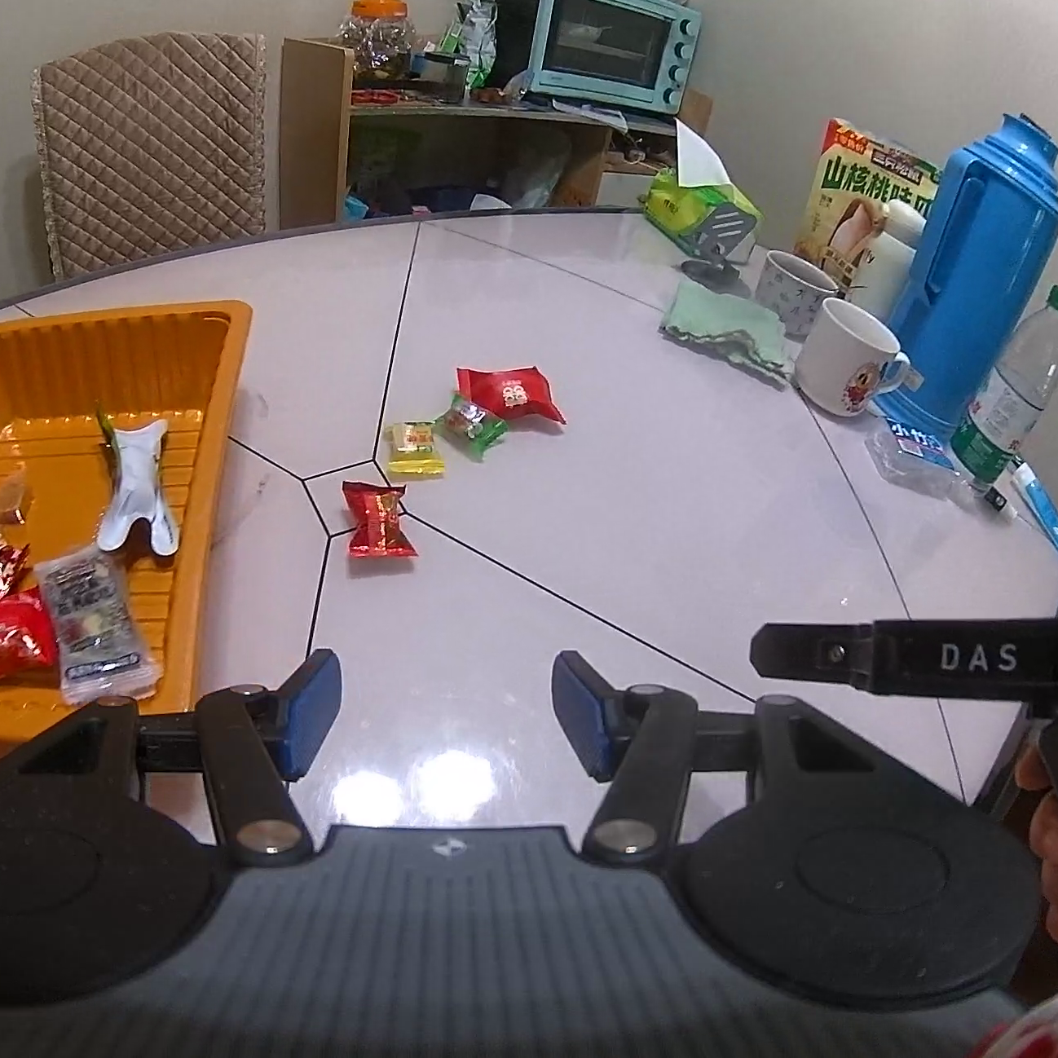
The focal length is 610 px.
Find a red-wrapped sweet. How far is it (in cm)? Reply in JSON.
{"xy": [511, 394], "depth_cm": 38.2}
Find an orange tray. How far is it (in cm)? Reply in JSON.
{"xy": [13, 394], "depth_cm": 33.2}
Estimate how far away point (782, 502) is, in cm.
38.4
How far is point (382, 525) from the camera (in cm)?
30.7
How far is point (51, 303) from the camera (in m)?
0.456
